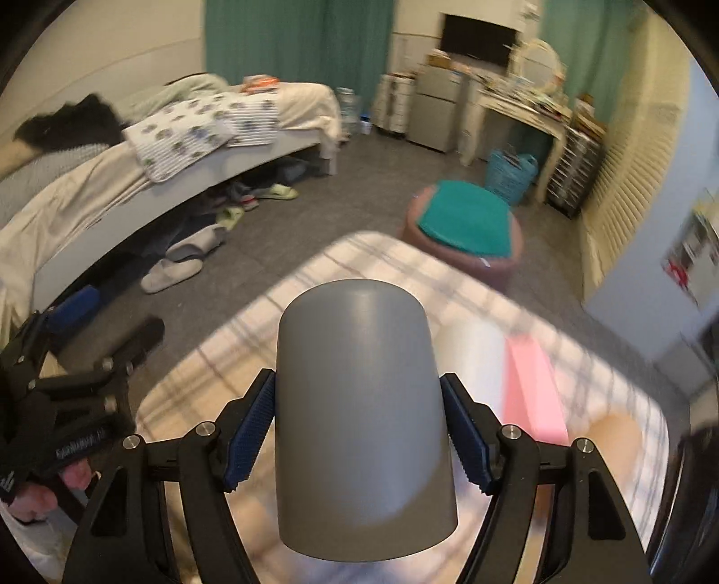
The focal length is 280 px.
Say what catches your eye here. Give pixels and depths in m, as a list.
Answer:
- plaid-covered table [590,382]: 0.236 m
- plain grey cup [364,418]: 0.086 m

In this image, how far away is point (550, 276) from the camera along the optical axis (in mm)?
1205

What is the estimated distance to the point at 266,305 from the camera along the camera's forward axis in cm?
28.3

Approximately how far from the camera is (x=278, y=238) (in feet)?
3.844

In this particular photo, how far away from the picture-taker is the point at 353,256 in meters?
0.343

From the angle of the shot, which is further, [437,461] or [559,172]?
[559,172]

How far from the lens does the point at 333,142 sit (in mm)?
1386

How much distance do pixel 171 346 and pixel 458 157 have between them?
101.98 inches

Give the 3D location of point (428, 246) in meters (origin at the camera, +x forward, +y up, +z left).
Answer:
(0.459, 0.095, -0.118)

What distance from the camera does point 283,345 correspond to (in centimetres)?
11.2

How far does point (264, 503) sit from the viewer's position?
158 millimetres

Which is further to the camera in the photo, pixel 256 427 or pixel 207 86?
pixel 207 86

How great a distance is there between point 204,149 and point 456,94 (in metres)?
2.030

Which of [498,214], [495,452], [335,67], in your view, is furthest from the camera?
[335,67]

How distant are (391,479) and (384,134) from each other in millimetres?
2967

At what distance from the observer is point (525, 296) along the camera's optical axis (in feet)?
3.585

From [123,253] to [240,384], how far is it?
1.450 metres

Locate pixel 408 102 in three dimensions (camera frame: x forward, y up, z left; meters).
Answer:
(2.024, 1.824, -0.451)
